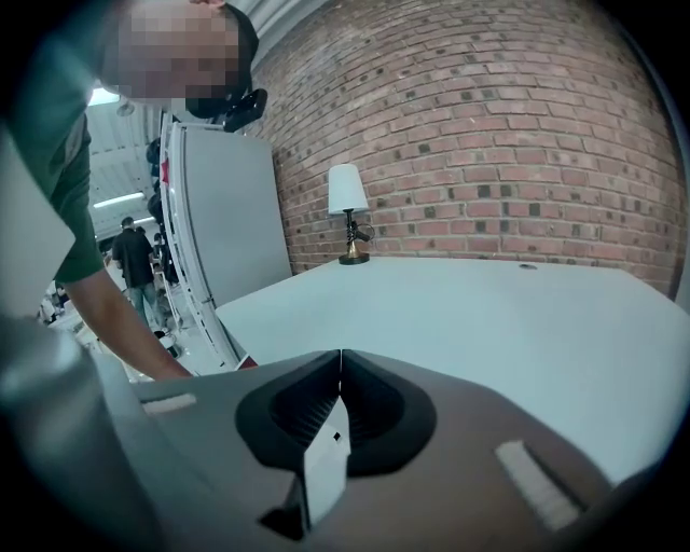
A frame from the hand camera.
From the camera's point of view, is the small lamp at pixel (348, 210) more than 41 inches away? No.
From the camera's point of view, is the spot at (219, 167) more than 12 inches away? Yes.
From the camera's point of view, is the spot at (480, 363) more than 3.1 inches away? Yes.
